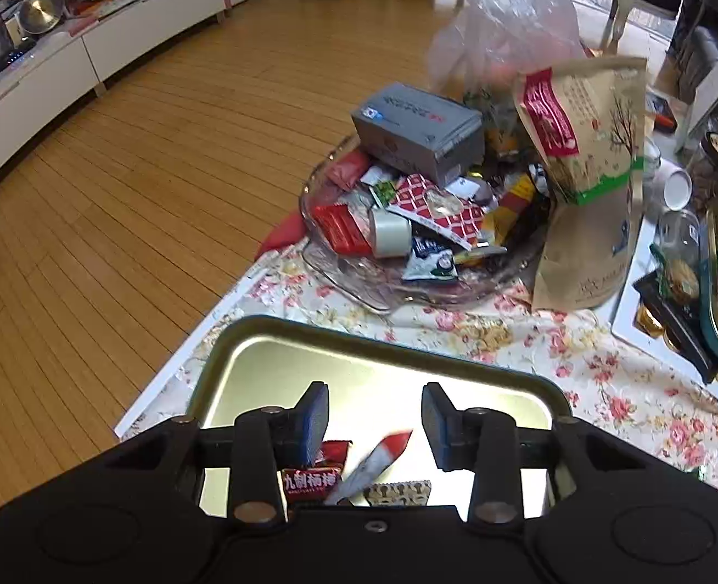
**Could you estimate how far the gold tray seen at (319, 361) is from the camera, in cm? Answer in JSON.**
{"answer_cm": 35.0}

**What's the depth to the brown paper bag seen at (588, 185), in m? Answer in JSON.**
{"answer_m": 0.283}

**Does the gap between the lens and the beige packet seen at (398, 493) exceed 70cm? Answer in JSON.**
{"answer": false}

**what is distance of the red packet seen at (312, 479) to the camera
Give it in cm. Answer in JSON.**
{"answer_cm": 27.1}

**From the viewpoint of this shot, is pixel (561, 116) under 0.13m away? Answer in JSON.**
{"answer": false}

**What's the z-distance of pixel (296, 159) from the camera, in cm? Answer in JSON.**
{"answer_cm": 95.1}

